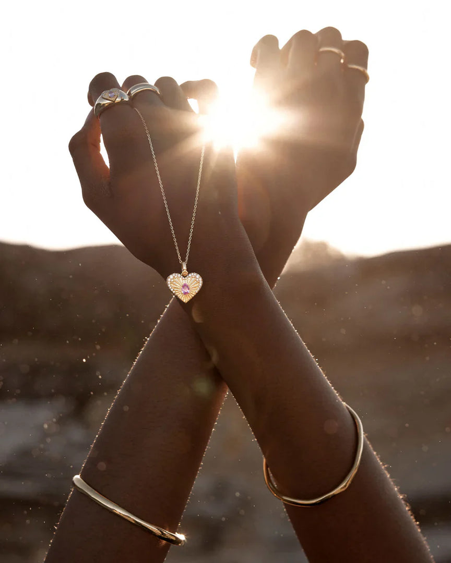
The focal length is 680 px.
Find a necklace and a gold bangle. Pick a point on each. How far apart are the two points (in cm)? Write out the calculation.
Necklace: at (185, 278), depth: about 36.8 cm
Gold bangle: at (127, 514), depth: about 33.7 cm
Difference across the image: about 12.0 cm
Depth difference = 36.8 - 33.7 = 3.1 cm
Straight-line distance = sqrt(difference across the image^2 + depth difference^2) = sqrt(12.0^2 + 3.1^2) = 12.4 cm
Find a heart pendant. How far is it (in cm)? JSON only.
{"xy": [184, 285], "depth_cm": 36.6}
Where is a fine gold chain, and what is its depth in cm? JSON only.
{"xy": [163, 194], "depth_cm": 38.1}
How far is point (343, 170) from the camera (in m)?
0.488
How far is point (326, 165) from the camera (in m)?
0.479
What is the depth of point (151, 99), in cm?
41.1
